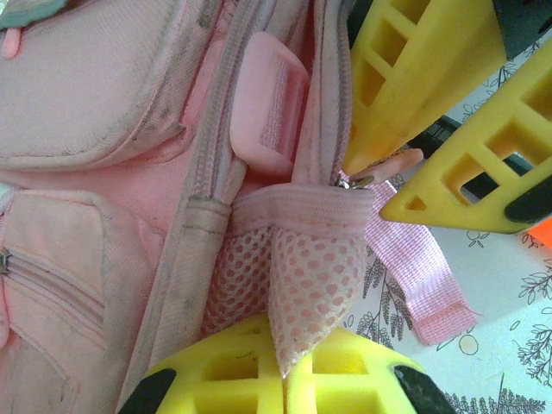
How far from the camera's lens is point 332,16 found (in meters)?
0.086

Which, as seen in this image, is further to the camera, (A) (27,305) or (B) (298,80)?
(A) (27,305)

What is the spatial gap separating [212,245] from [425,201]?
0.055 metres

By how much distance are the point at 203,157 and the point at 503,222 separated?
7.0 cm

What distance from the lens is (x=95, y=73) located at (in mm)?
140

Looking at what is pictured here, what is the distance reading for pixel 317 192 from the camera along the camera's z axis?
0.229 ft

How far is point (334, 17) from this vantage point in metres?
0.086

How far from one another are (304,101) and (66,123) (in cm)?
10.7

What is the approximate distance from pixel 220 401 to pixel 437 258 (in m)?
0.127

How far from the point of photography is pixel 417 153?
0.338 feet

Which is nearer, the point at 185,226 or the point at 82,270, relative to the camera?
the point at 185,226

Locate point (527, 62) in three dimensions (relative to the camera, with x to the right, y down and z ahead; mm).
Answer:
(48, -28, 64)

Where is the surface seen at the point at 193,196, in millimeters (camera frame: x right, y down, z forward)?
(-21, -3, 83)

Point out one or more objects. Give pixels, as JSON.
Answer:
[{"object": "mesh side pocket", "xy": [310, 276]}]

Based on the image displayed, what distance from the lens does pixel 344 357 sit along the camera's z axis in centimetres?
7.2

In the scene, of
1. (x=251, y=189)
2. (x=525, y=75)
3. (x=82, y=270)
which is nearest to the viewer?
(x=525, y=75)

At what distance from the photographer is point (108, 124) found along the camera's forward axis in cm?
12.3

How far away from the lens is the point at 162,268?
0.083m
